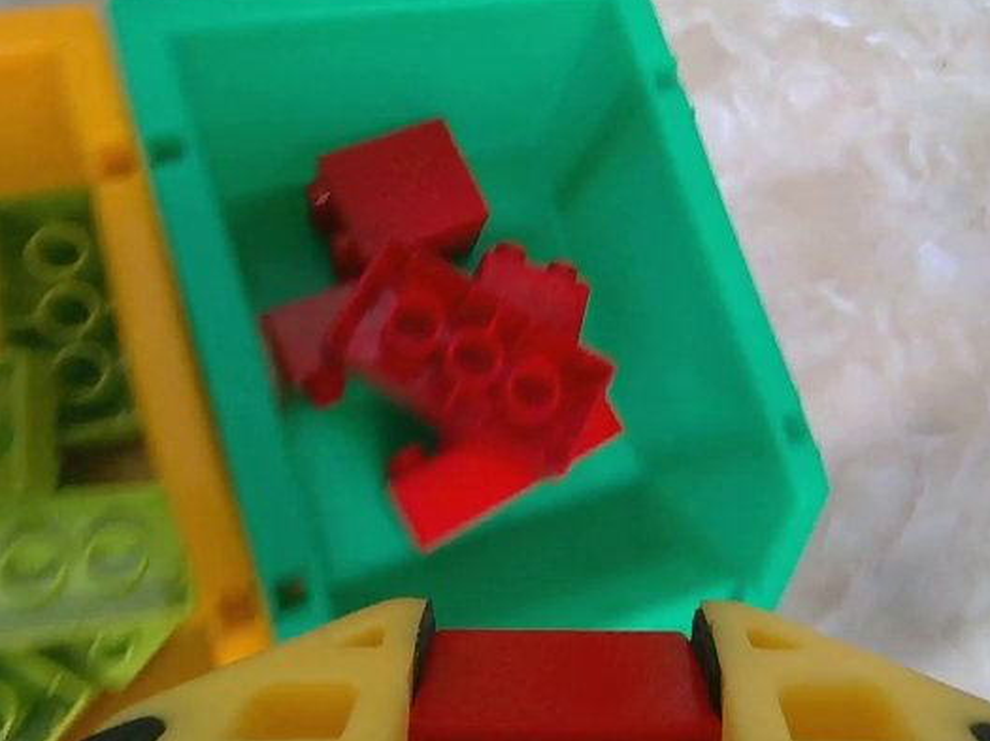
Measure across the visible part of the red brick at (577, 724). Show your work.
True size ≈ 2.7 cm
Edges: (410, 724), (719, 724)
Size in pixels = 719 - 410 = 309 px
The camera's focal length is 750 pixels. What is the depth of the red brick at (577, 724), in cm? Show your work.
Depth = focal length · true size / size in pixels = 750 · 2.7 / 309 = 6.6 cm
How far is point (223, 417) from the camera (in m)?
0.14
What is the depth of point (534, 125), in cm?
23.8
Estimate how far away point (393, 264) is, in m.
0.17
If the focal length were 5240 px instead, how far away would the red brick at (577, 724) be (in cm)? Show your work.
Depth = focal length · true size / size in pixels = 5240 · 2.7 / 309 = 45.8 cm
